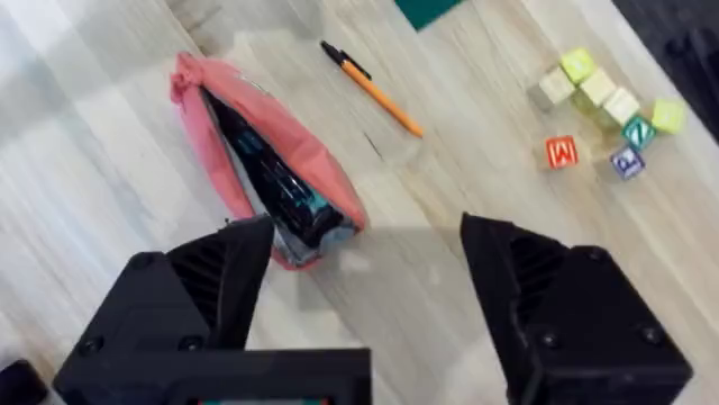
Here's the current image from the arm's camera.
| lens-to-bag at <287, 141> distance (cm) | 35.1 |
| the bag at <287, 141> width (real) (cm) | 8.9 |
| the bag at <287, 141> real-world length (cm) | 20.4 |
